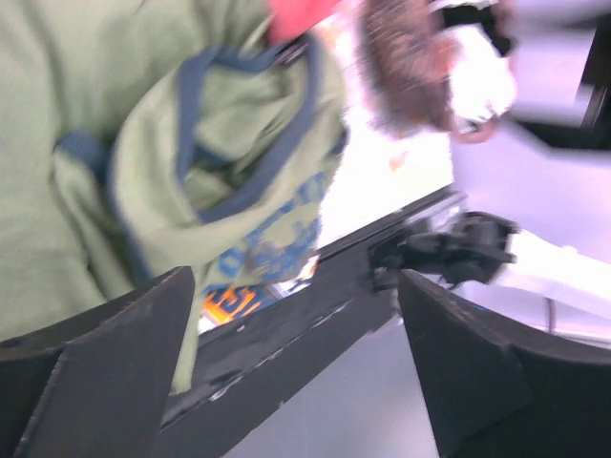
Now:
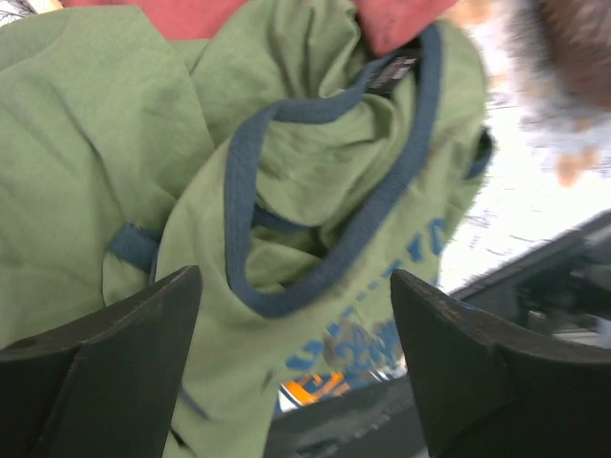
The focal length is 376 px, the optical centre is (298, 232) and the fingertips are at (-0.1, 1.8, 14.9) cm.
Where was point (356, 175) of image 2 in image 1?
[267, 120]
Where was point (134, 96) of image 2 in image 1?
[94, 15]
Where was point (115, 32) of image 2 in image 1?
out of view
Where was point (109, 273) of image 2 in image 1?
[63, 168]
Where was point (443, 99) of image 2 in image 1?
[323, 80]
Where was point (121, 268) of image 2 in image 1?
[75, 166]
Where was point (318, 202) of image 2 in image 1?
[239, 138]
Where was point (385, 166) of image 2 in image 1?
[286, 119]
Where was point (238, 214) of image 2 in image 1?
[188, 128]
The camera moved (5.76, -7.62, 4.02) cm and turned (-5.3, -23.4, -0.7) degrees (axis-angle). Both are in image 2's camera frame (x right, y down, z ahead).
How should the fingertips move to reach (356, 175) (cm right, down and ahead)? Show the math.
Same point in image 1: (267, 120)
Lens distortion: small
Without the rotation = (267, 120) rotated by (5.3, 23.4, 0.7) degrees = (429, 74)
Parallax in y = 74 - 175 = -101 px
Pixels from centre = 74 - 232 = -158 px
Depth = (focal length × move down - pixels from centre × move ahead) / parallax = (376 × (-7.62) - (-158) × 4.02) / (-101) = (-2865.12 - (-635.16)) / (-101) = -2229.96 / (-101) = 22.1 cm
Right of the camera = (x - centre x) × depth / focal length = (356 - 298) × 22.1 / 376 = 3.4 cm
Down from the camera = (y - centre y) × depth / focal length = (175 - 232) × 22.1 / 376 = -3.4 cm
Offset = (right, down, depth) - fingertips = (3.4, -3.4, 22.1) - (-0.1, 1.8, 14.9) = (3.5, -5.2, 7.2) cm
If I closed now, would that point be between the fingertips? no
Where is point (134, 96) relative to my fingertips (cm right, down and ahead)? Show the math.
Same point in image 1: (94, 15)
Lens distortion: small
Without the rotation = (94, 15) rotated by (5.3, 23.4, 0.7) degrees = (261, -5)
Parallax in x = 261 - 134 = 127 px
Pixels from centre = 261 - 298 = -37 px
Depth = (focal length × move right - pixels from centre × move ahead) / parallax = (376 × 5.76 - (-37) × 4.02) / 127 = (2165.76 - (-148.74)) / 127 = 2314.5 / 127 = 18.2 cm
Right of the camera = (x - centre x) × depth / focal length = (134 - 298) × 18.2 / 376 = -7.9 cm
Down from the camera = (y - centre y) × depth / focal length = (96 - 232) × 18.2 / 376 = -6.6 cm
Offset = (right, down, depth) - fingertips = (-7.9, -6.6, 18.2) - (-0.1, 1.8, 14.9) = (-7.8, -8.4, 3.3) cm
If I closed now, would that point be between the fingertips? no
